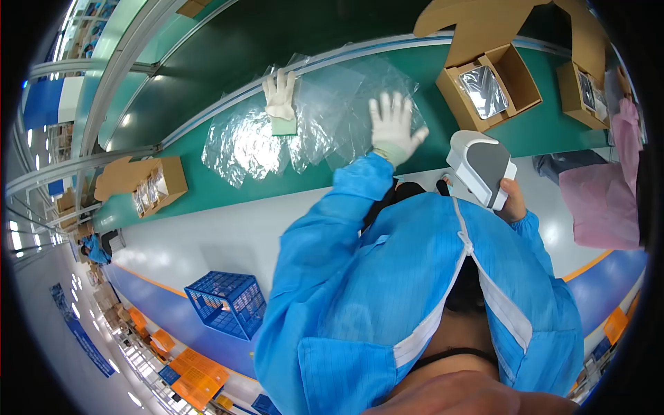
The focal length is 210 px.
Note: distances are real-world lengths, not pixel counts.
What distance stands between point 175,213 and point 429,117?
1.088 meters

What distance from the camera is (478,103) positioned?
1.814 meters

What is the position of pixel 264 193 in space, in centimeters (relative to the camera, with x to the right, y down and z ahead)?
(-18.9, -1.4, 60.0)

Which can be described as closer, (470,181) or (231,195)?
(470,181)

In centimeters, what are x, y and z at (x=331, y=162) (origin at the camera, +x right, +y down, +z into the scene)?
(0.5, -8.6, 51.2)

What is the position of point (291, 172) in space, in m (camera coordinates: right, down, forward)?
(-0.098, -0.068, 0.549)

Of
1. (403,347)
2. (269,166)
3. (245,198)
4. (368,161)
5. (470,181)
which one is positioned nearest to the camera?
(403,347)

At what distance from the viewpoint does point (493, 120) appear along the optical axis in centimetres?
30.3

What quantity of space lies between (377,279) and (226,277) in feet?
6.948

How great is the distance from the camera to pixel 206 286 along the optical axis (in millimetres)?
1733

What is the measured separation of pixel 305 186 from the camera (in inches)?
21.87

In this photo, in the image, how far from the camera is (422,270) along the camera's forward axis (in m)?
0.181

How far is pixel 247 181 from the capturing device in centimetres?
60.5

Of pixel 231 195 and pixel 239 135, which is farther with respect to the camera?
pixel 231 195

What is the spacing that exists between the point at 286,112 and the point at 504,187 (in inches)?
19.46

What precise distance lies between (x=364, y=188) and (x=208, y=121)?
0.587 metres

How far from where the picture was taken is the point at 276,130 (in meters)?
0.524

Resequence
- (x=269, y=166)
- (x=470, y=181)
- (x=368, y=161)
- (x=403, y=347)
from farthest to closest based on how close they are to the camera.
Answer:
(x=269, y=166)
(x=368, y=161)
(x=470, y=181)
(x=403, y=347)

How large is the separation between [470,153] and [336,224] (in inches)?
9.06

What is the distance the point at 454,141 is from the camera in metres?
0.302

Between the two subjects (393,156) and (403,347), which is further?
(393,156)

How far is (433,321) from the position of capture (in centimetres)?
12.0

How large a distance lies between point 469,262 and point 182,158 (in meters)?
0.916
